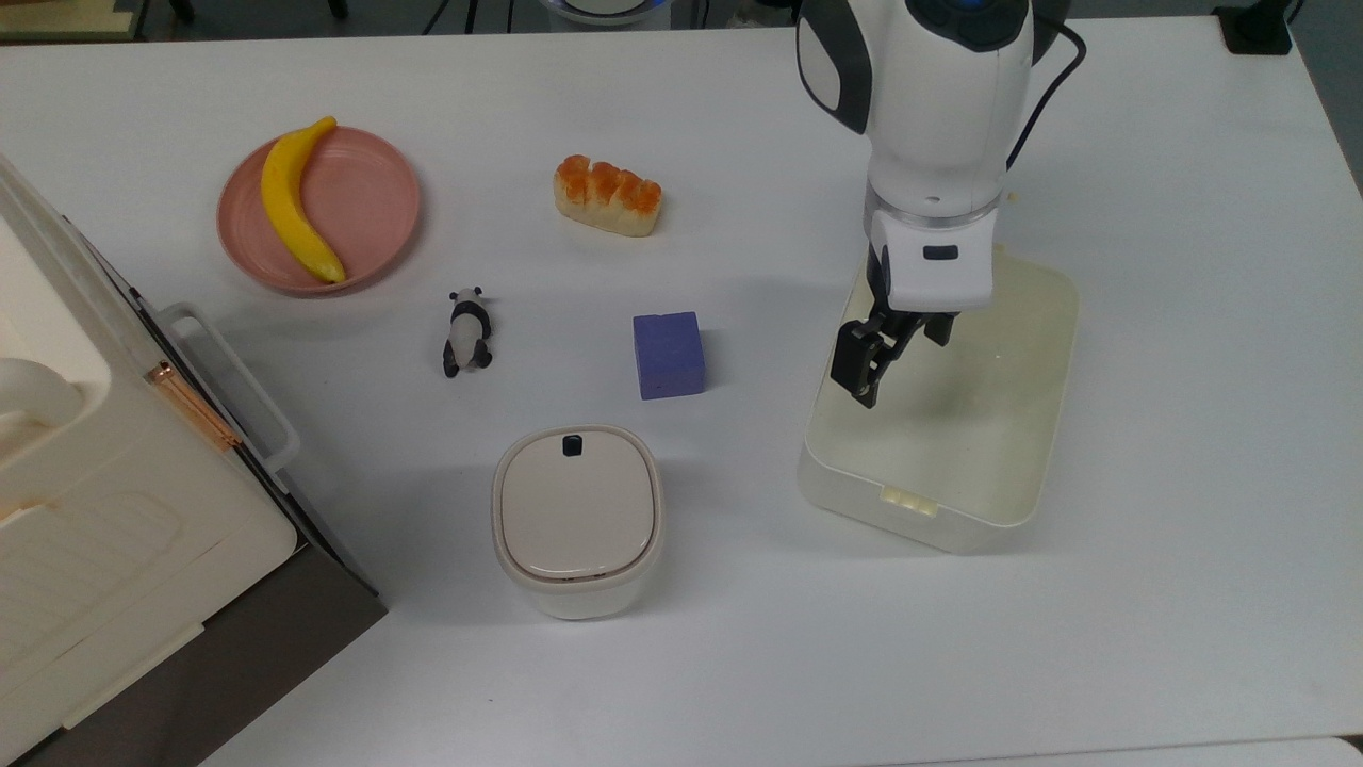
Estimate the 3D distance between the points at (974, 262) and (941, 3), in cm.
16.1
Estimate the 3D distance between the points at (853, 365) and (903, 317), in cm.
5.1
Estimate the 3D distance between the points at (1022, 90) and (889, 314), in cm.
20.0
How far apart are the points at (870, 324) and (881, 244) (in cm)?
8.9
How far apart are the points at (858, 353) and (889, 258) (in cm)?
10.9
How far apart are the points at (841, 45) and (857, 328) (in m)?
0.21
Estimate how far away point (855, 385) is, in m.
0.73
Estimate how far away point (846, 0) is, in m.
0.59
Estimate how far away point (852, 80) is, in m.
0.59
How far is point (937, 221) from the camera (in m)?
0.60
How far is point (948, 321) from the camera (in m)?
0.79
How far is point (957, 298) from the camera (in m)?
0.60
